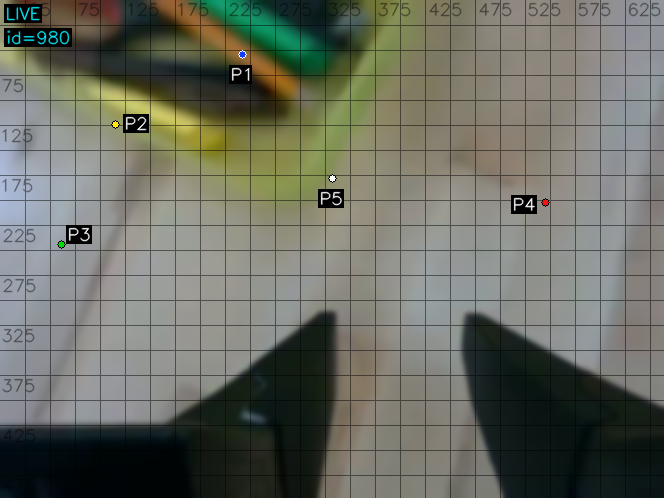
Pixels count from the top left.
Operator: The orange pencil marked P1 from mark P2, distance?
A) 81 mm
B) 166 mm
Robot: A)
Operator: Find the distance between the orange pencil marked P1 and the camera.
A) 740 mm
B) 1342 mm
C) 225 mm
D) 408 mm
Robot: C)
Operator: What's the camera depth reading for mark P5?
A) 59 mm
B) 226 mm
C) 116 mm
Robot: B)
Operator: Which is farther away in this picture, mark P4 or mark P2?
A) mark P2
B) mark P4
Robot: A)
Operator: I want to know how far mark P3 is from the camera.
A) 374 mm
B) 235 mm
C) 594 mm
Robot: B)
